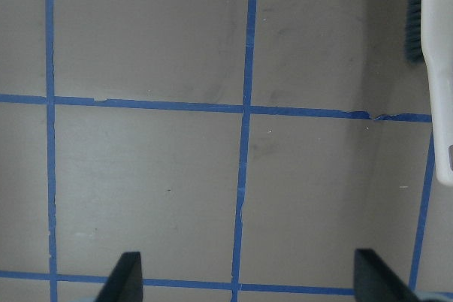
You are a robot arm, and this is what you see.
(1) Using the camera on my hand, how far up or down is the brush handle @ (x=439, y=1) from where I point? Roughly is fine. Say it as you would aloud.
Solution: Up by one hundred seventy-six millimetres.
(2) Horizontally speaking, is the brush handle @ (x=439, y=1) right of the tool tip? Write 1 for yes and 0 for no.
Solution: 1
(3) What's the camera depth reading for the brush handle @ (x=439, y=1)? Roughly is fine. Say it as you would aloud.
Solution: Three hundred sixty millimetres.
